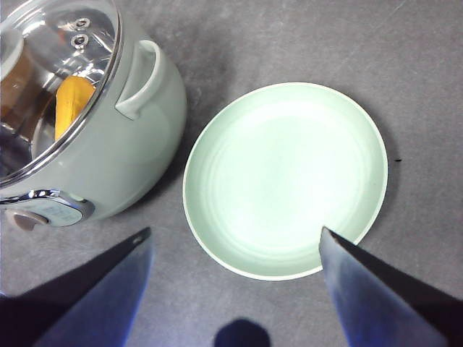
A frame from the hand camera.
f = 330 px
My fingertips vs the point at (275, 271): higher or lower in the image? higher
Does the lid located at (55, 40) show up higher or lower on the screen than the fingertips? higher
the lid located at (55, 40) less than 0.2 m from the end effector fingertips no
